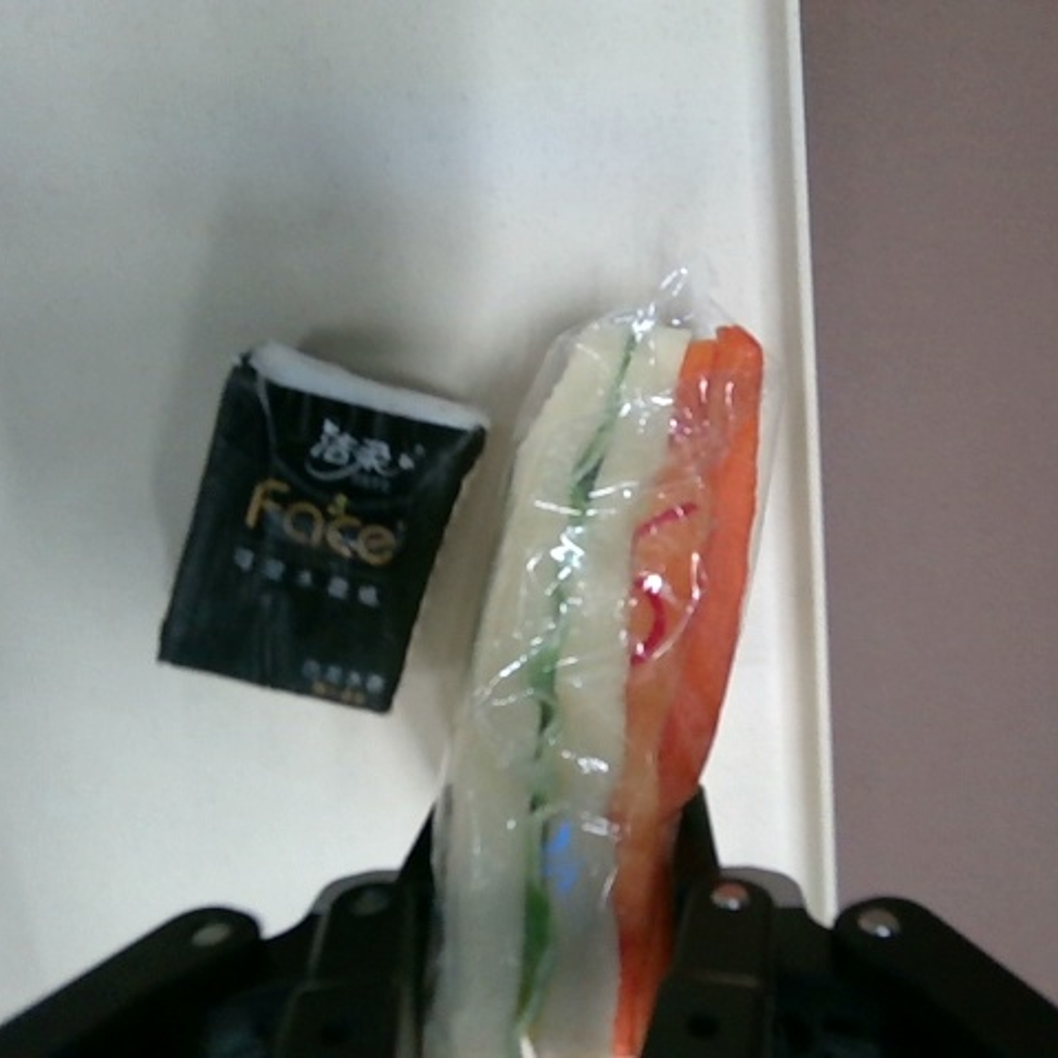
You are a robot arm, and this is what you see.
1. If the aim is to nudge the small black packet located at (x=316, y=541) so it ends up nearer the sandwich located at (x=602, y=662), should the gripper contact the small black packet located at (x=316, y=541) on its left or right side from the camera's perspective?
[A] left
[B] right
[A] left
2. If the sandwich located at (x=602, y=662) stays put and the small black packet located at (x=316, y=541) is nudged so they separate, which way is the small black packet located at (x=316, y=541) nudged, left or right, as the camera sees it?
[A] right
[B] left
[B] left
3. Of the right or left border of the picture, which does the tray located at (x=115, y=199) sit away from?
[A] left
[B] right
[B] right
